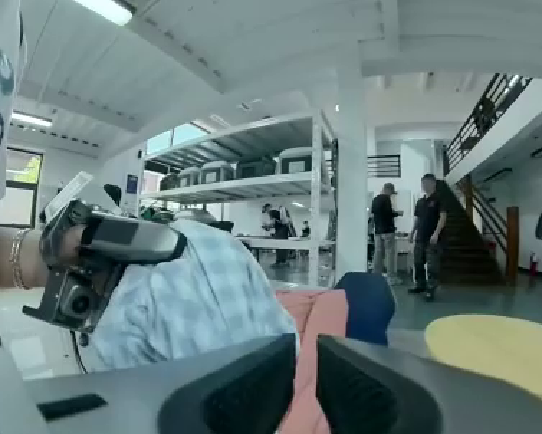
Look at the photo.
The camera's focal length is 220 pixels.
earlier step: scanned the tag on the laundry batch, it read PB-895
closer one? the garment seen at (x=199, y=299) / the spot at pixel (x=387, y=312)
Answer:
garment seen at (x=199, y=299)
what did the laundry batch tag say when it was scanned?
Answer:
the tag read PB-895.
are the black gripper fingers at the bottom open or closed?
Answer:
open, with a narrow gap
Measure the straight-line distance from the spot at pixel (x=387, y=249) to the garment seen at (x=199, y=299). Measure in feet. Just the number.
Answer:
12
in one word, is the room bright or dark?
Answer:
bright
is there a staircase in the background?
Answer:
yes, on the right
